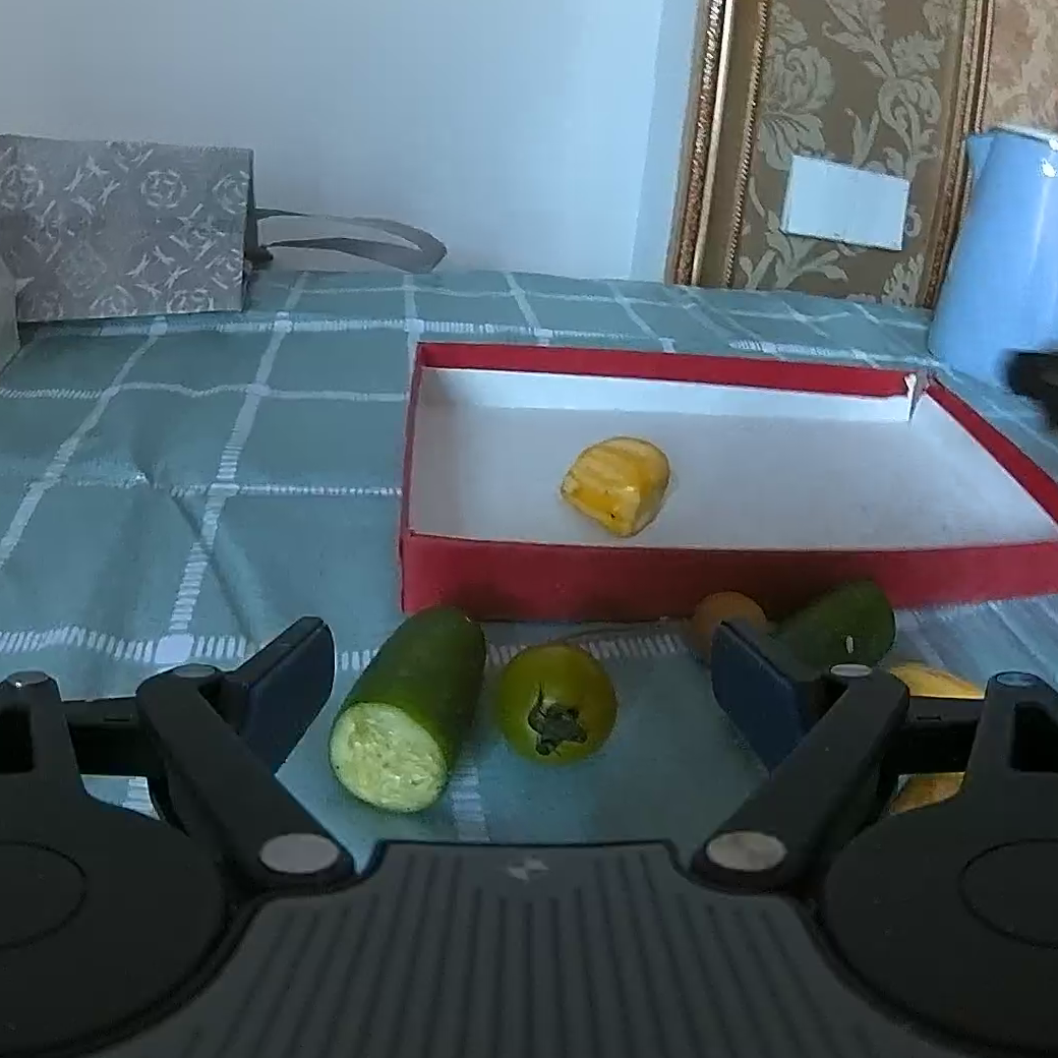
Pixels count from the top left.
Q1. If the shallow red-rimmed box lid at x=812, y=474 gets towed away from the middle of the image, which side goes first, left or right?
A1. Right.

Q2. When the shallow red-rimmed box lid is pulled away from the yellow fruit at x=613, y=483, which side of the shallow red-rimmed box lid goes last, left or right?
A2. Left.

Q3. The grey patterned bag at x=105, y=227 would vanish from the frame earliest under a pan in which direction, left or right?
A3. Right.

